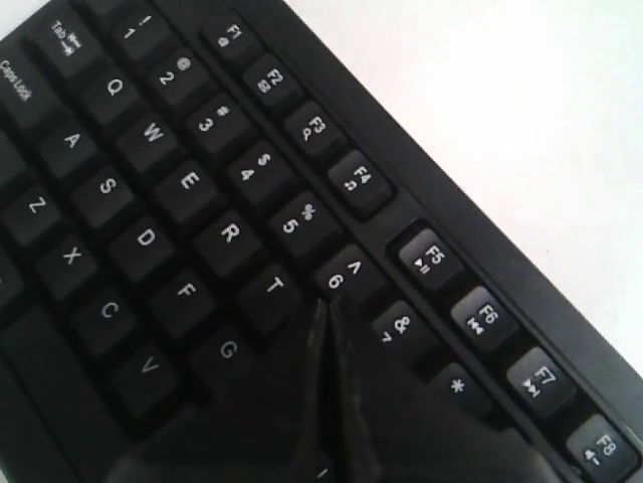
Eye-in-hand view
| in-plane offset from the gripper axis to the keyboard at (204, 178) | 34 mm to the left, 36 mm up |
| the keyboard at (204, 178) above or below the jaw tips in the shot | above |
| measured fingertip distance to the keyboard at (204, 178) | 60 mm |
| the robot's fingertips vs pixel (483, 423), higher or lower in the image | higher |
